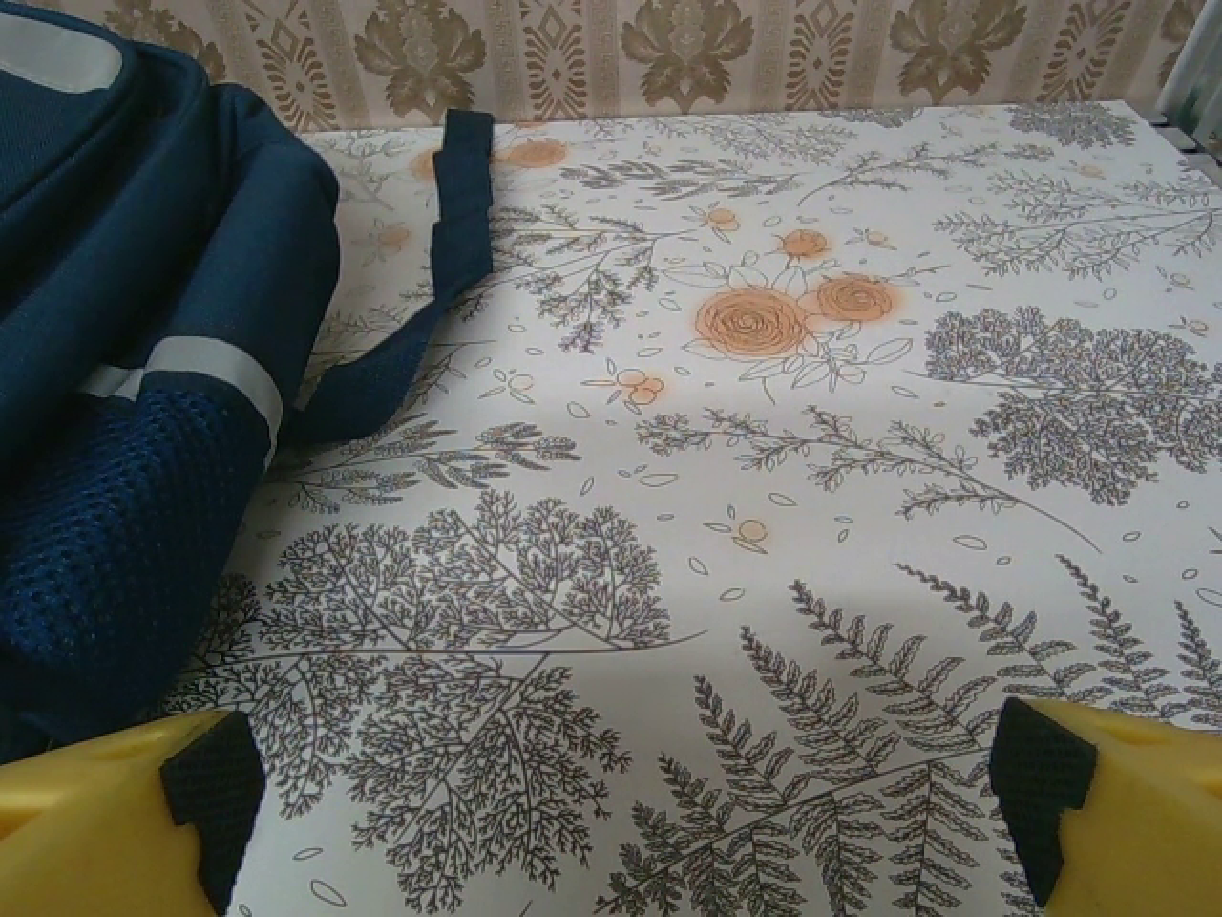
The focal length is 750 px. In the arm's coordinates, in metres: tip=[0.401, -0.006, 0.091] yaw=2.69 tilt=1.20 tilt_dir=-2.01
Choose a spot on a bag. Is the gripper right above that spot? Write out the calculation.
Bag: at (172, 247)
Going straight down, the gripper lands at: (640, 899)
Offset right in the picture ≈ -0.120 m
Offset up in the picture ≈ 0.141 m
Picture right, in the arm's axes = (cos(yaw), sin(yaw)) = (cos(2.69), sin(2.69)) = (-0.900, 0.436)
Picture up, in the arm's axes = (-sin(yaw), cos(yaw)) = (-0.436, -0.900)
Move = offset right × picture right + offset up × picture up = -0.120 × (-0.900, 0.436) + 0.141 × (-0.436, -0.900) = (0.047, -0.179) m
Target = tip + move = (0.401, -0.006) + (0.047, -0.179) = (0.448, -0.185) m
Distance to move = √(0.047² + (-0.179)²) = 0.185 m
Lined up (within 0.02 m)? 0.185 ≥ 0.02, so no
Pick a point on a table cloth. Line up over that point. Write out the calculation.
Table cloth: at (808, 447)
Going straight down, the gripper lands at: (640, 899)
Offset right in the picture ≈ 0.055 m
Offset up in the picture ≈ 0.120 m
Picture right, in the arm's axes = (cos(yaw), sin(yaw)) = (cos(2.69), sin(2.69)) = (-0.900, 0.436)
Picture up, in the arm's axes = (-sin(yaw), cos(yaw)) = (-0.436, -0.900)
Move = offset right × picture right + offset up × picture up = 0.055 × (-0.900, 0.436) + 0.120 × (-0.436, -0.900) = (-0.102, -0.084) m
Target = tip + move = (0.401, -0.006) + (-0.102, -0.084) = (0.299, -0.090) m
Distance to move = √((-0.102)² + (-0.084)²) = 0.132 m
Lined up to begin with (within 0.02 m)? 0.132 ≥ 0.02, so no
